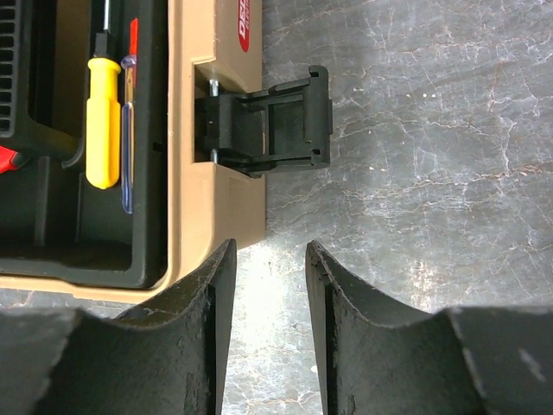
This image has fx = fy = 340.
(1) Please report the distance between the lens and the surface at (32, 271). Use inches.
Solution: 7
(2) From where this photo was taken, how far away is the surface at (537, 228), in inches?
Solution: 11
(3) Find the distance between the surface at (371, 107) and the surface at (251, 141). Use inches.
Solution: 6
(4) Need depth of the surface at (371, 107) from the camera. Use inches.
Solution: 12
